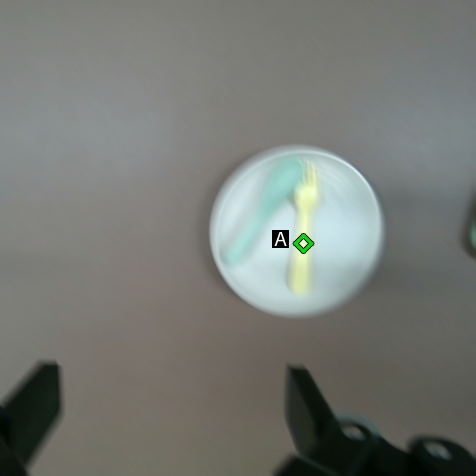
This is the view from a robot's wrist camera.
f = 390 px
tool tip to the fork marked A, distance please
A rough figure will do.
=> 33 centimeters
